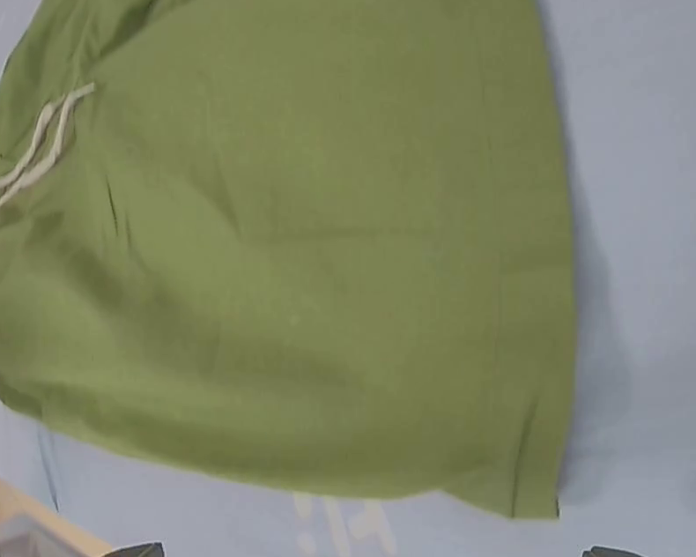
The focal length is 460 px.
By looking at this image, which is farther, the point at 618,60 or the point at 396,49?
the point at 396,49

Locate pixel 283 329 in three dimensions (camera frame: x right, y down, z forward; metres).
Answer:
(-0.023, 0.018, 0.164)

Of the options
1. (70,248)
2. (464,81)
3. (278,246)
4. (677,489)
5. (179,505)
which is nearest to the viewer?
(677,489)

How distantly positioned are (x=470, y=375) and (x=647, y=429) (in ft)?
0.162

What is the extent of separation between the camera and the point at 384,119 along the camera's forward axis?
149mm

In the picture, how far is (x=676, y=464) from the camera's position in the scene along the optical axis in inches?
3.65

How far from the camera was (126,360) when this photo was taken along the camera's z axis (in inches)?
8.53

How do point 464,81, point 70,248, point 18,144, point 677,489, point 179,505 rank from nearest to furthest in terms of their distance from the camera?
1. point 677,489
2. point 464,81
3. point 179,505
4. point 70,248
5. point 18,144

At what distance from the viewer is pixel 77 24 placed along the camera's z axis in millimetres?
287

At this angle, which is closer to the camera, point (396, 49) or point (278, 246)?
point (396, 49)

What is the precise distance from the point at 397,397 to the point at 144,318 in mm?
146

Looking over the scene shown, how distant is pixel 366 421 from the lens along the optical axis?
14.0cm

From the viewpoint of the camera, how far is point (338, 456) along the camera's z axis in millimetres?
145

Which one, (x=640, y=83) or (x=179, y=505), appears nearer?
(x=640, y=83)

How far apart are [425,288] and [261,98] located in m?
0.109

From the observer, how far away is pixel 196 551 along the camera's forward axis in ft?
0.664

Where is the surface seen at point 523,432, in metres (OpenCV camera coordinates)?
(0.047, 0.040, 0.111)

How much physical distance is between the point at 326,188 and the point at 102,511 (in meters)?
0.275

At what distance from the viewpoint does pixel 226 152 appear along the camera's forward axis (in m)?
0.193

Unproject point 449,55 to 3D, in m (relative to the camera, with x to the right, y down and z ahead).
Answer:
(0.031, -0.070, 0.136)

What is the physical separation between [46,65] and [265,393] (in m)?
0.352

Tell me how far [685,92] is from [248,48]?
16.7cm

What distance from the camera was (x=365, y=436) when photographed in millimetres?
140
